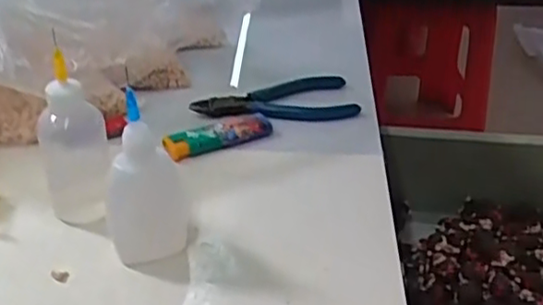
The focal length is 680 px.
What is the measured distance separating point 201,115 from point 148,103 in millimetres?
46

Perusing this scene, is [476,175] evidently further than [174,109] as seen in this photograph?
Yes

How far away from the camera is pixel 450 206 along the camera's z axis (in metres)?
0.864

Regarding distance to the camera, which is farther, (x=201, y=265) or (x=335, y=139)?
(x=335, y=139)

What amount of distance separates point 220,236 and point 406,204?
1.632ft

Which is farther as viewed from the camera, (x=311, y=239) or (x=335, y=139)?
(x=335, y=139)

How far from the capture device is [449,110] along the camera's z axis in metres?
1.918

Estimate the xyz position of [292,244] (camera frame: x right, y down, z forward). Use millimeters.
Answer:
(12, 55, 408)

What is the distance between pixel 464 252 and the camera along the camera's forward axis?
74.2 cm

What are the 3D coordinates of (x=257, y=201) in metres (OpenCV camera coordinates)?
(-0.009, 0.032, 0.446)

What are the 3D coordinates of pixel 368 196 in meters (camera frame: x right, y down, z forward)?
(0.063, 0.028, 0.437)

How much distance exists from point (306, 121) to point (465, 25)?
0.912m

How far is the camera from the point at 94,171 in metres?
0.425

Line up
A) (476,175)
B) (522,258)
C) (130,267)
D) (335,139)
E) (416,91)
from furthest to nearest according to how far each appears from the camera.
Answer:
(416,91) → (476,175) → (522,258) → (335,139) → (130,267)

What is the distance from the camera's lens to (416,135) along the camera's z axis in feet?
2.694

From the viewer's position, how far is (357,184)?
444 mm

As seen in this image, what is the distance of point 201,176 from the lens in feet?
1.505

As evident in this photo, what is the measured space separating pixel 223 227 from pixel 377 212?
97 millimetres

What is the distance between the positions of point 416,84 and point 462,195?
2.967 ft

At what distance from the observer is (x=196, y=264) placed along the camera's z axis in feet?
1.290

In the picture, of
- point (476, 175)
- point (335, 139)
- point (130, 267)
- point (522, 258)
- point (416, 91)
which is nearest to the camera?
point (130, 267)

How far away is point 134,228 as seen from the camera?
0.384 m

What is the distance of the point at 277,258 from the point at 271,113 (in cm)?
15.4
